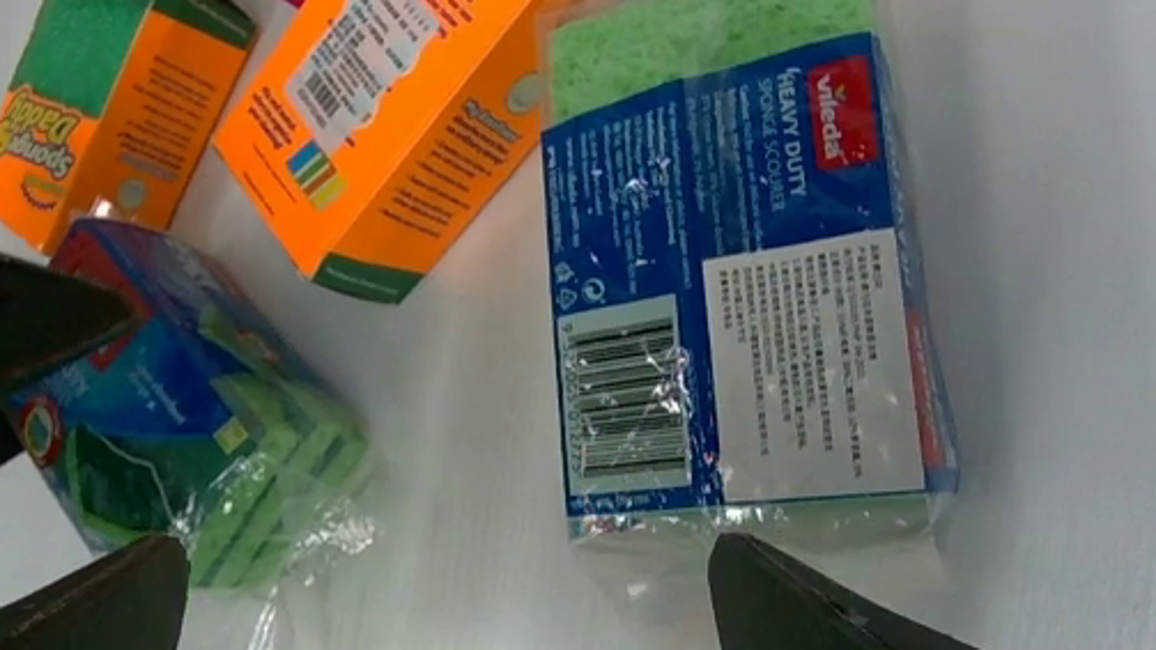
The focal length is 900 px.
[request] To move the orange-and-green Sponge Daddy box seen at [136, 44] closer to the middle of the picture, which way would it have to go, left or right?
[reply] Right.
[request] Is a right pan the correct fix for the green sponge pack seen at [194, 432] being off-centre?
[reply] No.
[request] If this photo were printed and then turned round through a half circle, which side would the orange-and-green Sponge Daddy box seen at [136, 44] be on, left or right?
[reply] Right.
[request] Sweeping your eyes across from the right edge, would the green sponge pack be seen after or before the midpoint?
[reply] After.
